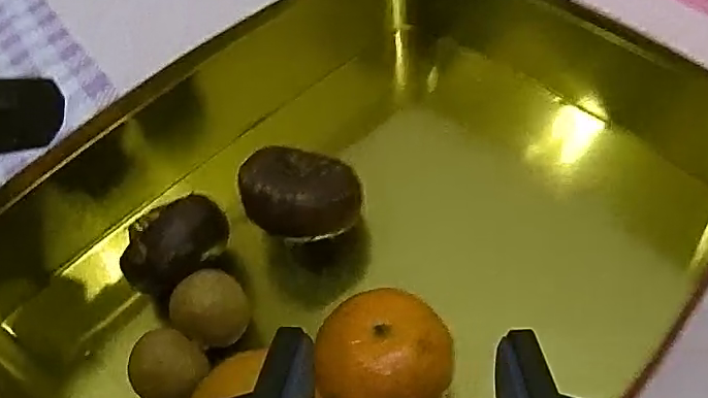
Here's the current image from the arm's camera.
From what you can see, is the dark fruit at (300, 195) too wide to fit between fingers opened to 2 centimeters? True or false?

True

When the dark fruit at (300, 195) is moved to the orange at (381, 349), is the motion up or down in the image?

Down

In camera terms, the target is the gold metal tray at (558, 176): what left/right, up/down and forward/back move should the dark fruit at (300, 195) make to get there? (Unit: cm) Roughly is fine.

9 centimeters right, then 1 centimeter up, then 4 centimeters forward

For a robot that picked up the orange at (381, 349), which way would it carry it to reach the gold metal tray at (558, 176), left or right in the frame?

Right

